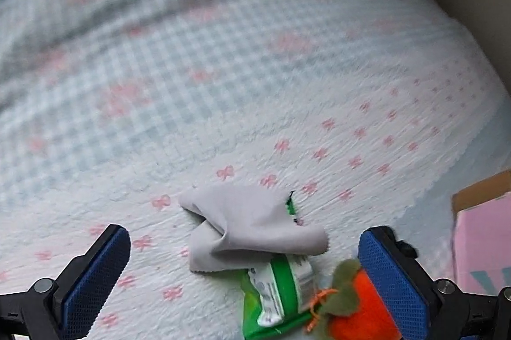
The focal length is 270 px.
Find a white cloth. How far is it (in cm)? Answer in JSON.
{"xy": [249, 224], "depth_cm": 17.1}
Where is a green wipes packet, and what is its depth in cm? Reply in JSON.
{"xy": [279, 290], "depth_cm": 16.9}
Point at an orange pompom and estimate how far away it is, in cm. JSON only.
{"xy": [368, 330], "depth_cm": 14.7}
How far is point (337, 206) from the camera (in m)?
0.241
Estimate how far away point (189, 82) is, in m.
0.260
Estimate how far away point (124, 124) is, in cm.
23.2
